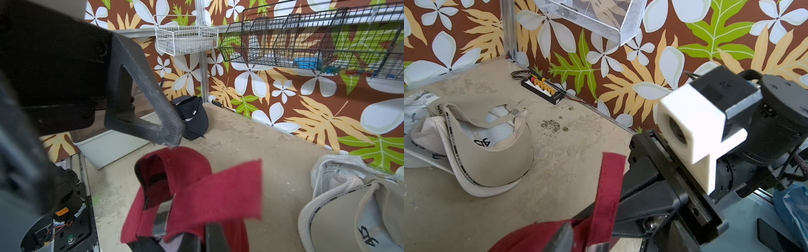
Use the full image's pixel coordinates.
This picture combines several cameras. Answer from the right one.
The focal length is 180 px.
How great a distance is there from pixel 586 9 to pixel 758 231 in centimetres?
84.4

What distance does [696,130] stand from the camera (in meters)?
0.09

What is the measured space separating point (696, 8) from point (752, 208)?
63.1 centimetres

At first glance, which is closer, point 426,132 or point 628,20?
point 426,132

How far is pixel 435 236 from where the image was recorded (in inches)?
13.64

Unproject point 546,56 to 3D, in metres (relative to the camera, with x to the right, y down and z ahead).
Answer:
(-0.229, -0.259, 0.759)

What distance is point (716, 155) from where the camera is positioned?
109mm

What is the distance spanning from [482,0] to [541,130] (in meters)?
0.44

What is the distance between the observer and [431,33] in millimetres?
560

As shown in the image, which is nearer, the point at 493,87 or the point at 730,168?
the point at 730,168

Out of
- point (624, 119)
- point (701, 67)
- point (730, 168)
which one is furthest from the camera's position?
point (624, 119)

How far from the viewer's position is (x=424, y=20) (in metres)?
0.53

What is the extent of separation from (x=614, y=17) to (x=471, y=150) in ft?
1.60

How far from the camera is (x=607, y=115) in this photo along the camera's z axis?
0.78m

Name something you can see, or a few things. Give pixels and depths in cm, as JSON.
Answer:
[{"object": "loose red strap", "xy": [609, 190], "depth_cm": 12.0}]

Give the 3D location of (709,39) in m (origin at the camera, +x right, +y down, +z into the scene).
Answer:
(0.275, -0.216, 0.467)

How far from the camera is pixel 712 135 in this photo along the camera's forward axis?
0.09 metres

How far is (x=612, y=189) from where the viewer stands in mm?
120
